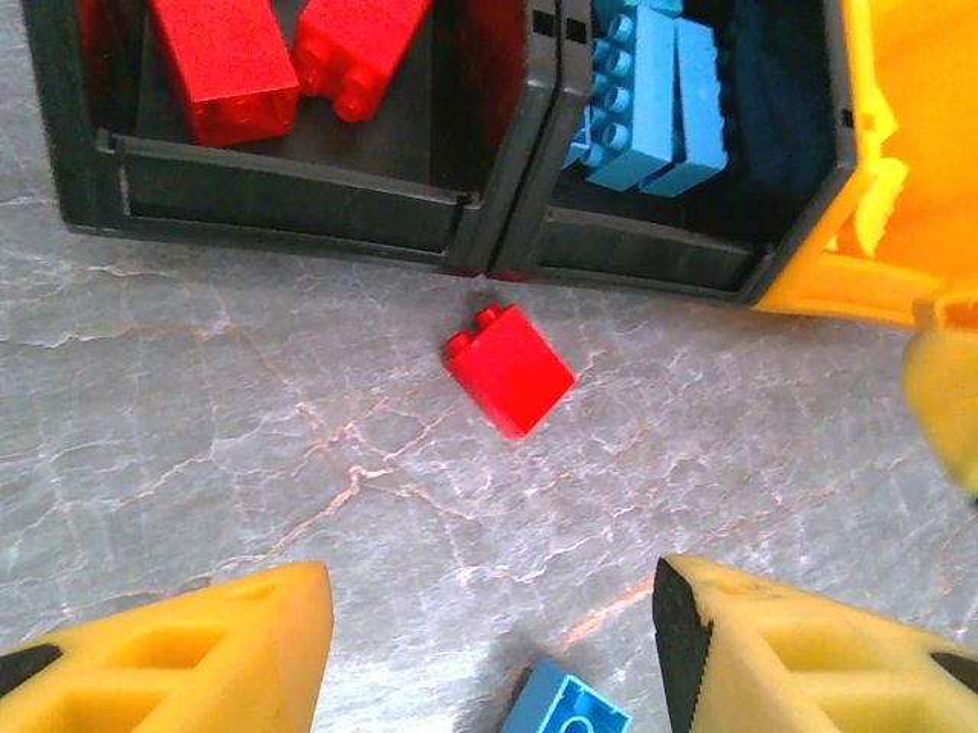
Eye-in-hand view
(1) how wide would u say the loose red lego at x=511, y=368 is
Solution: roughly 35 mm
(2) depth of the loose red lego at x=511, y=368
Solution: roughly 216 mm
(3) What is the distance between the camera and the blue lego at x=563, y=706?
Solution: roughly 208 mm
